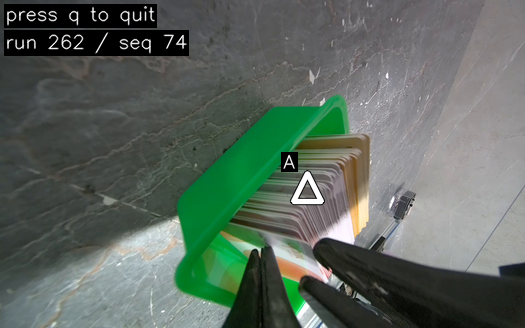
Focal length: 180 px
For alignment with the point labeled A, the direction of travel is right.
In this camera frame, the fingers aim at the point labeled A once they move up.
